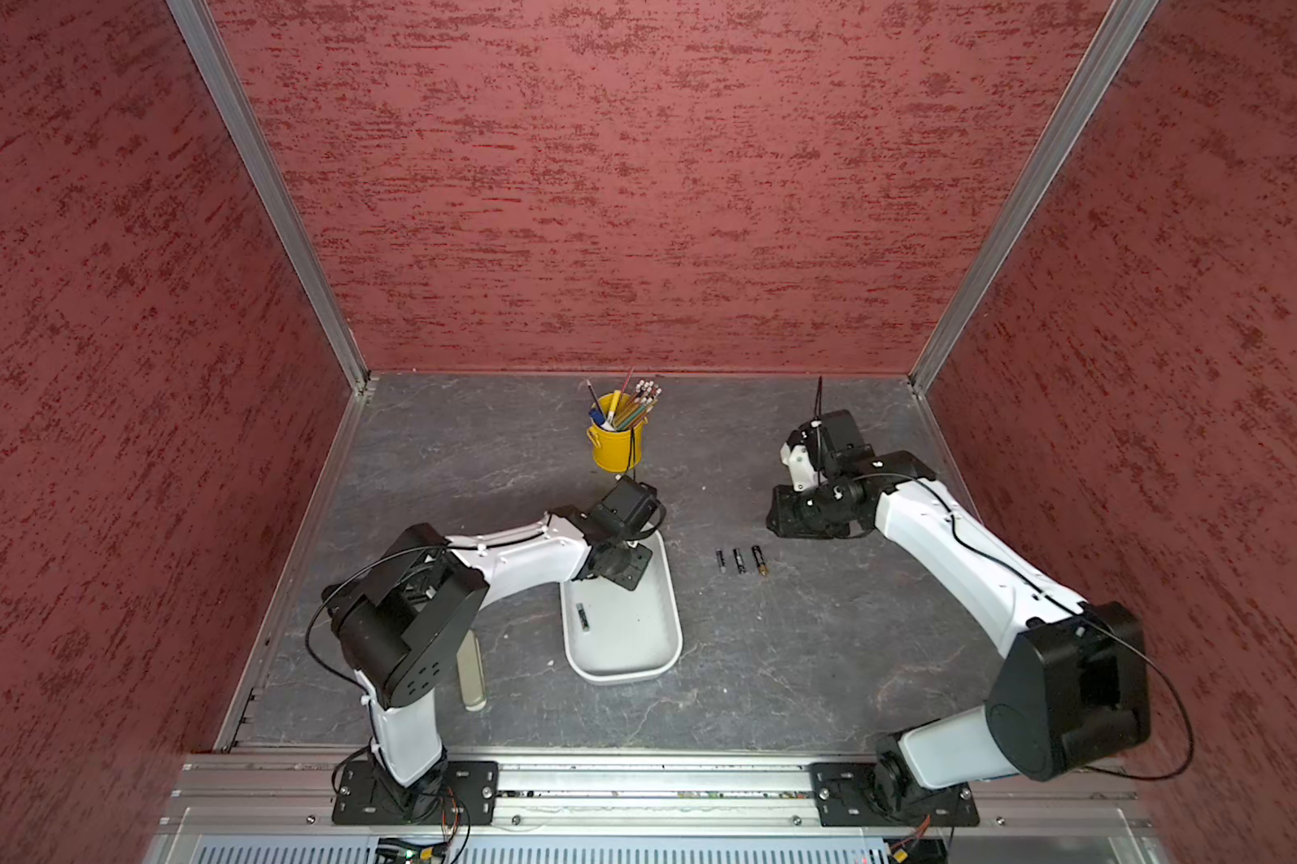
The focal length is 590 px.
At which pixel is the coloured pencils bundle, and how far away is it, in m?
(626, 408), 1.006 m
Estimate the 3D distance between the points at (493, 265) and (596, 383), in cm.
32.1
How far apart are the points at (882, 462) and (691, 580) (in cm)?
42.3
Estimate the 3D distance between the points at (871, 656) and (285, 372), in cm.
104.9
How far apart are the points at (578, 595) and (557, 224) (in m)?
0.61
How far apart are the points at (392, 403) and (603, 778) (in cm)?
79.1
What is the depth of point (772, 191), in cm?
95.3
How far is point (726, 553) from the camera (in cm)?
97.4
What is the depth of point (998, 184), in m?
0.95
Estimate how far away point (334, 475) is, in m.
1.11
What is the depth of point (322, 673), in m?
0.49
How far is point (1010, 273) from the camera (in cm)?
101.1
